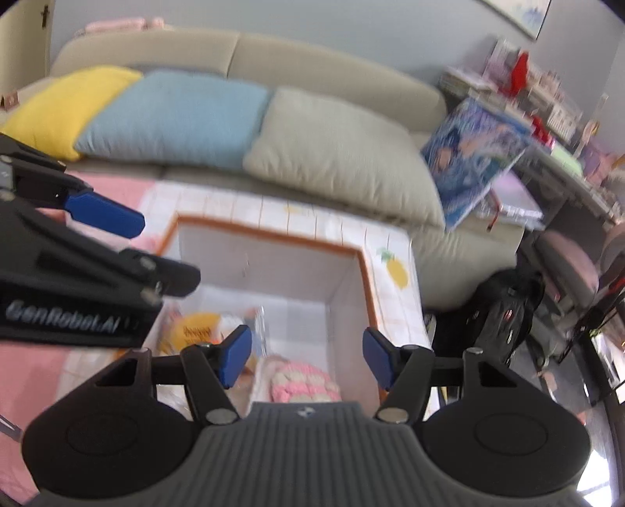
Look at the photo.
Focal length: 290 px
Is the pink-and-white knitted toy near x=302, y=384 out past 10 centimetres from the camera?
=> Yes.
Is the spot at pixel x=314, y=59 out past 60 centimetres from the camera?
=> Yes.
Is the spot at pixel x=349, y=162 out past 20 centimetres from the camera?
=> Yes.
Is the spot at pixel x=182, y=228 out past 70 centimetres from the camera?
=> No.
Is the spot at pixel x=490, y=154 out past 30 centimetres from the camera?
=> Yes.
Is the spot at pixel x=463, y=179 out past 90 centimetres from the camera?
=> No.
